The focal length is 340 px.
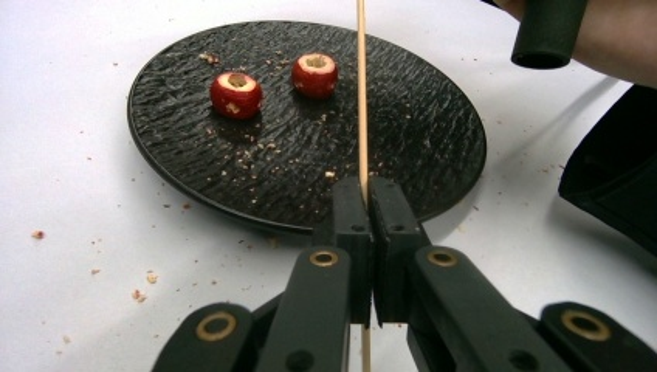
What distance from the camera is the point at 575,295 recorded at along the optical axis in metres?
0.161

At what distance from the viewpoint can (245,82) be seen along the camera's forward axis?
0.198 metres

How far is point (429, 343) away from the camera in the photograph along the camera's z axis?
0.069 meters

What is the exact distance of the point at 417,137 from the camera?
0.689 feet

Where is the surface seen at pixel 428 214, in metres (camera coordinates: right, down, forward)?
(0.045, 0.013, 0.152)

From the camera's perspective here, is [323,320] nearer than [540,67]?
Yes

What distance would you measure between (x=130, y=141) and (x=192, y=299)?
0.342 ft

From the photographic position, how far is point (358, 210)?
8.8 cm

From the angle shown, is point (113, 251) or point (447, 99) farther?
point (447, 99)

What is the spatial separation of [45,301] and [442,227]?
17.6cm

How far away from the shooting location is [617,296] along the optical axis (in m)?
0.164

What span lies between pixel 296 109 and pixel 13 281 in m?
0.159

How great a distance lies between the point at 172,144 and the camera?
0.535 ft

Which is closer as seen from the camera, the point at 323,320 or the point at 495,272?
the point at 323,320

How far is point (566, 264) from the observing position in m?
0.174

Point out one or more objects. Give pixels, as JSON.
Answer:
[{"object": "bare skewer", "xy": [361, 92]}]

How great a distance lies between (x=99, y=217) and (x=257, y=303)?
8.4cm

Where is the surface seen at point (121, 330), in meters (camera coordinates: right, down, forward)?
(-0.076, 0.053, 0.122)
